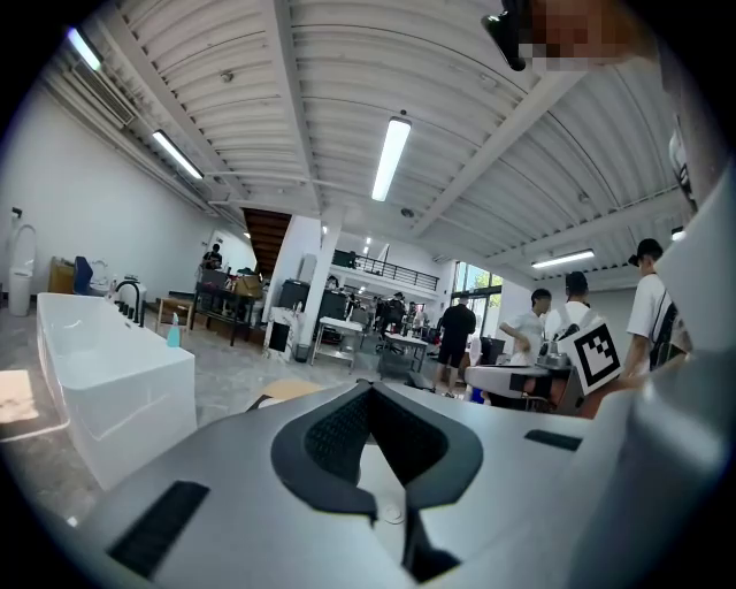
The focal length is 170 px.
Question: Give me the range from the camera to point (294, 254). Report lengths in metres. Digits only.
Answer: 3.68

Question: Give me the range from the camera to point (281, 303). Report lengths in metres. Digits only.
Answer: 3.14

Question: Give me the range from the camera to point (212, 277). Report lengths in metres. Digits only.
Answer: 2.84

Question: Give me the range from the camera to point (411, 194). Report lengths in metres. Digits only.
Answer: 2.39

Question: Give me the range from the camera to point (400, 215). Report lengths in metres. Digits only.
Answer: 3.07

